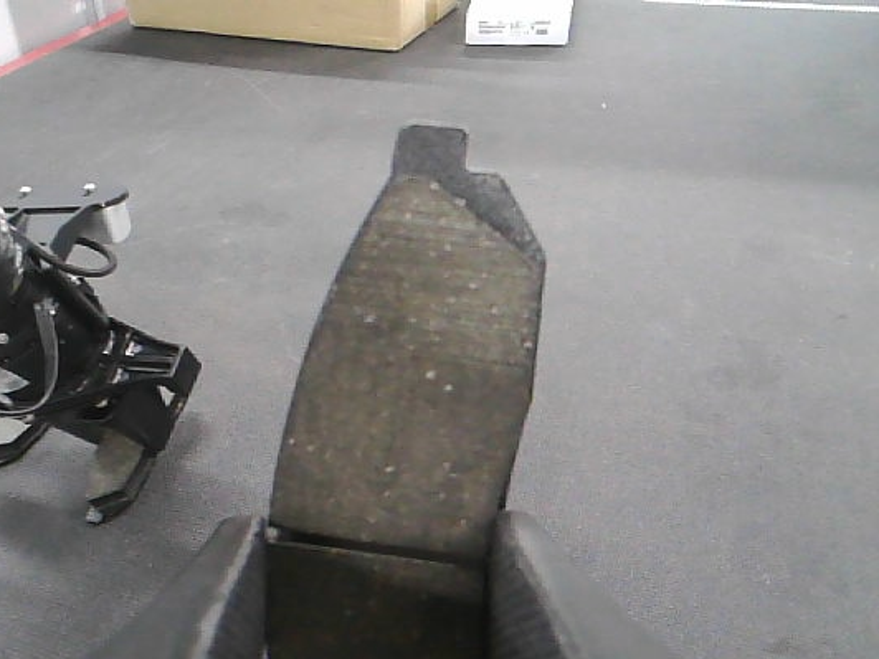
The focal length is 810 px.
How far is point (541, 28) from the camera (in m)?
1.114
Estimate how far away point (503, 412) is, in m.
0.118
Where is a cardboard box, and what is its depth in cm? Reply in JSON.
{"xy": [346, 23], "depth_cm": 113.8}
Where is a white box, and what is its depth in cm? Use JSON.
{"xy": [503, 32], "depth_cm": 112.5}
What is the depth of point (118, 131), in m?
0.951
